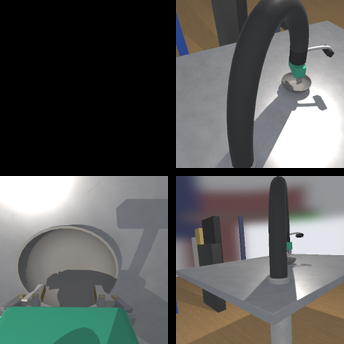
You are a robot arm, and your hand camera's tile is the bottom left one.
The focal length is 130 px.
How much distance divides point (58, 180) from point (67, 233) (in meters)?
0.064

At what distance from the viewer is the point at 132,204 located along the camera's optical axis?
168 mm

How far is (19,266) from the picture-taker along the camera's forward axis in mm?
164

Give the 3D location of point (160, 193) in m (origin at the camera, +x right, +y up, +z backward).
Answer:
(0.096, 0.084, -0.164)

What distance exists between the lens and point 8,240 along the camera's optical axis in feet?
0.604

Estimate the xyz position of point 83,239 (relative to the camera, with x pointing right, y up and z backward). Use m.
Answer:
(-0.002, 0.029, -0.178)

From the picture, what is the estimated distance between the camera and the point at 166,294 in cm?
25.3

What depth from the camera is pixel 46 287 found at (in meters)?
0.209

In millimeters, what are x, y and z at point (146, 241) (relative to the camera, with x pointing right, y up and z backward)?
(94, 28, -195)

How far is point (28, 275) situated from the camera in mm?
186

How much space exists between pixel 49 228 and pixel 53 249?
5.5 cm

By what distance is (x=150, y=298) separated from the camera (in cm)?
25.6

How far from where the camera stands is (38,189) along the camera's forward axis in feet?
0.505

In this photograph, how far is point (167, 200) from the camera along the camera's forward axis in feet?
0.551

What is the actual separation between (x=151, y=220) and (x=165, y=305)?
190mm
